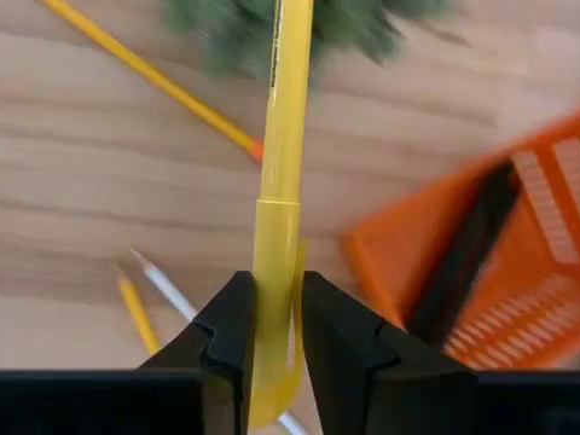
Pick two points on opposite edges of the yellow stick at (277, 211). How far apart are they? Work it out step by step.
True size: about 1.1 cm
Endpoints: (256, 210), (298, 213)
Size in pixels = sqrt((298 - 256)^2 + (213 - 210)^2) = 42 px
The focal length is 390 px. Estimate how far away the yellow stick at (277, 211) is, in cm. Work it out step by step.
Distance from the camera = focal length * true size / size in pixels = 390 * 1.1 / 42 = 10.2 cm
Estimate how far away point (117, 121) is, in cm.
22.6
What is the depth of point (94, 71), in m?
0.224
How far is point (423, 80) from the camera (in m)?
0.252
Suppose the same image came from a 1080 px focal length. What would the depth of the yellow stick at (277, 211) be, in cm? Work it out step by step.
Distance from the camera = focal length * true size / size in pixels = 1080 * 1.1 / 42 = 28.3 cm
